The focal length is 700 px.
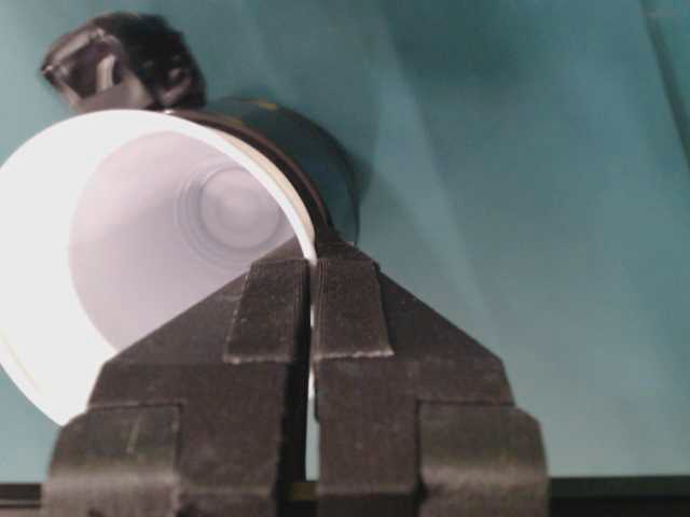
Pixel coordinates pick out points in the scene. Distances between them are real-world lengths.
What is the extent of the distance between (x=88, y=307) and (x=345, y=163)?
0.305 feet

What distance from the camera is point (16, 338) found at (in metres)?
0.17

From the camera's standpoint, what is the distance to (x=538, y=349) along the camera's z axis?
24.7 cm

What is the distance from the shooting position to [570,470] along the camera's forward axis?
25.9 cm

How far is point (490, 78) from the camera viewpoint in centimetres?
22.4

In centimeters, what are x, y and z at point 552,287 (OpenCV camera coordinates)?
(7.3, 0.7, 24.1)

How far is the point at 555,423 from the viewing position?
0.25m

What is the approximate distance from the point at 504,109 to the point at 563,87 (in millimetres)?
19

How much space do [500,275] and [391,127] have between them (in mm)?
63

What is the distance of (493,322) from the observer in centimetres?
24.5

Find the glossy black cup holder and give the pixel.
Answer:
(313,162)

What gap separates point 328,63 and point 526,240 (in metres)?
0.09

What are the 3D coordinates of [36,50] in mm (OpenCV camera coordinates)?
(-101, -72, 231)

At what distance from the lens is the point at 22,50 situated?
0.759ft

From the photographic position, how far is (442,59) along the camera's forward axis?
223 mm
